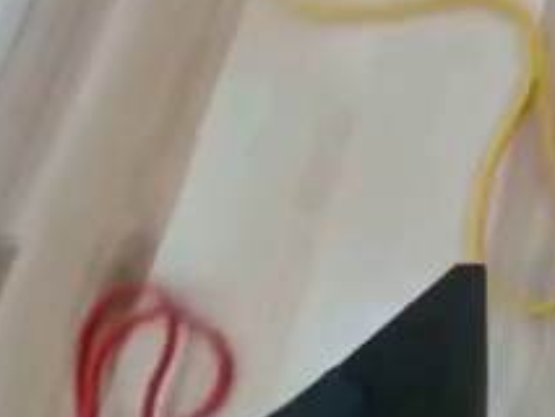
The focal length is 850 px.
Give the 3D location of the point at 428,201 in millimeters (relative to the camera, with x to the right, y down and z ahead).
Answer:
(37, -2, 204)

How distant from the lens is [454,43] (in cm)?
21.4

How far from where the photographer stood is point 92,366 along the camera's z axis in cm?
23.3

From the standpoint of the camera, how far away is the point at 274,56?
23.8cm

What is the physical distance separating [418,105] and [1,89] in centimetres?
13.4

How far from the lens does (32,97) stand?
0.27m

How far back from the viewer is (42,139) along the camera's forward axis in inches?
10.48

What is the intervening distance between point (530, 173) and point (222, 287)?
82 millimetres

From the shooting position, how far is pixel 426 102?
21.3 cm

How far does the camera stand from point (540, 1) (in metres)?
0.21

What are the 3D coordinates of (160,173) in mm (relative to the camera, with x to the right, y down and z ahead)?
(-30, -10, 243)

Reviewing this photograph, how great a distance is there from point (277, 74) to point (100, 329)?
8.0 centimetres

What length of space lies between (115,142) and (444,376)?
19.2 centimetres

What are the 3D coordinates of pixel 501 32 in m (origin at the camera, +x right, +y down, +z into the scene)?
(0.057, -0.045, 0.209)

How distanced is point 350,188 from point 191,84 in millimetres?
61

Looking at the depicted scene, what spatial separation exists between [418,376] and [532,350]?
0.12 meters

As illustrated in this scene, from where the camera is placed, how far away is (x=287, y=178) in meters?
0.23

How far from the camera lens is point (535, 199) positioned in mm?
192
